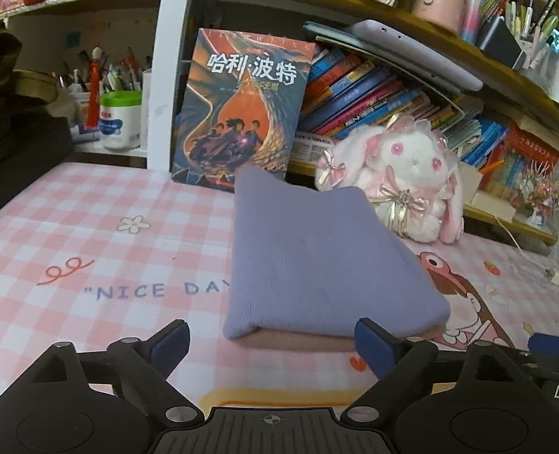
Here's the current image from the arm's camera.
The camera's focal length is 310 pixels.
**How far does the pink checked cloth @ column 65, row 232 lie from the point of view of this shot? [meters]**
Approximately 0.290 m.

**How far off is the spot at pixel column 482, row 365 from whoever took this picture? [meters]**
Roughly 0.074 m.

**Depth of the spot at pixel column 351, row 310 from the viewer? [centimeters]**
Depth: 22.9 cm.

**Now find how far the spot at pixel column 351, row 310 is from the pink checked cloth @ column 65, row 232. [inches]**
Just about 12.2 in.

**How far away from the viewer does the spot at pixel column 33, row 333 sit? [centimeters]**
The depth is 17.9 cm.

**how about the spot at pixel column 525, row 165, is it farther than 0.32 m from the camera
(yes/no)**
yes

